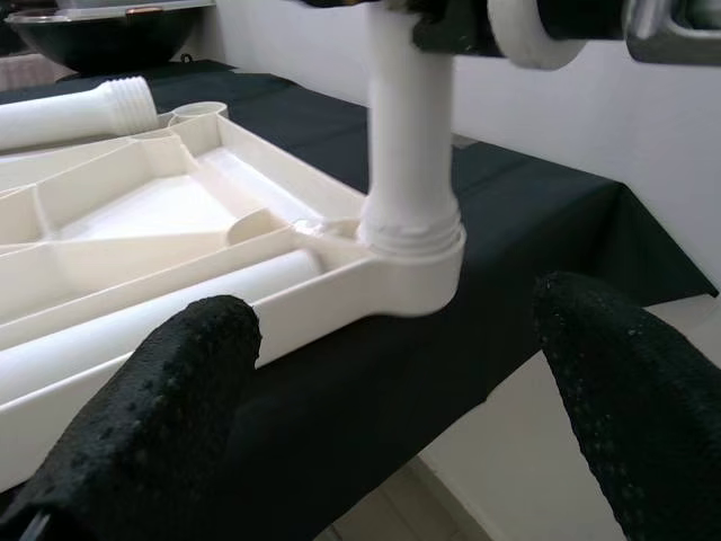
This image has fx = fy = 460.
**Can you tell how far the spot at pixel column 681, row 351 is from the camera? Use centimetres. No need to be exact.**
Looks like 7cm.

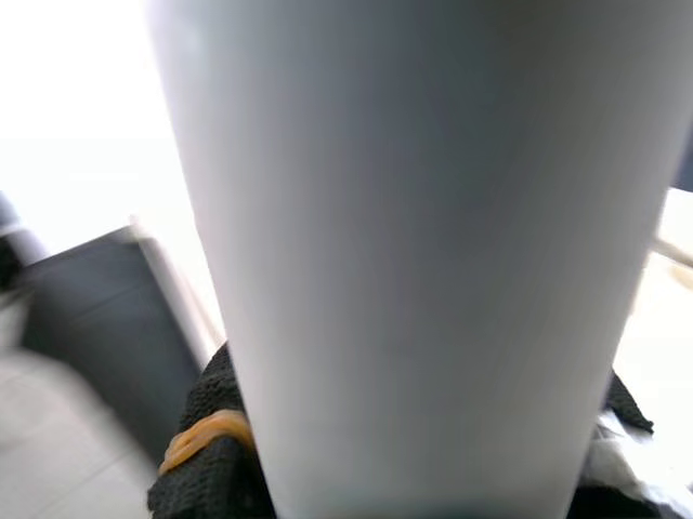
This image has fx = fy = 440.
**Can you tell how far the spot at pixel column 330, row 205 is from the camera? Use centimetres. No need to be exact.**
Looks like 4cm.

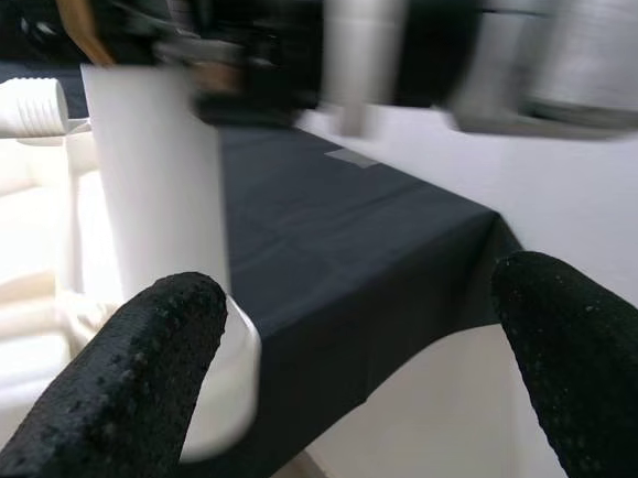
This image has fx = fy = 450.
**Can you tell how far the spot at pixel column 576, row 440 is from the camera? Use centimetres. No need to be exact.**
Looks like 7cm.

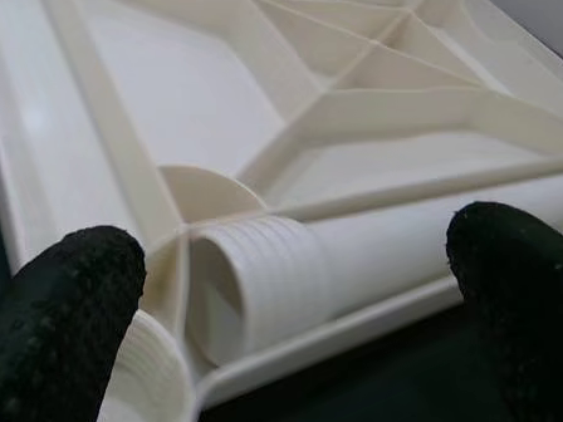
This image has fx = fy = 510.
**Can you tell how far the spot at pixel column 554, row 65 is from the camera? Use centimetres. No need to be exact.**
Looks like 40cm.

